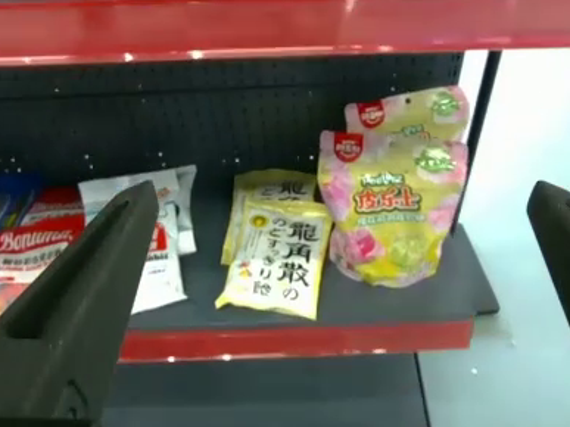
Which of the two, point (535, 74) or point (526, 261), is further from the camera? point (535, 74)
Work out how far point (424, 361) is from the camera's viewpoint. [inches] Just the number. 42
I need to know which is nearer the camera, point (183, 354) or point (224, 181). point (183, 354)
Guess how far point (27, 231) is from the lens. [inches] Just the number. 28
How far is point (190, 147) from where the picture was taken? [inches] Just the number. 31
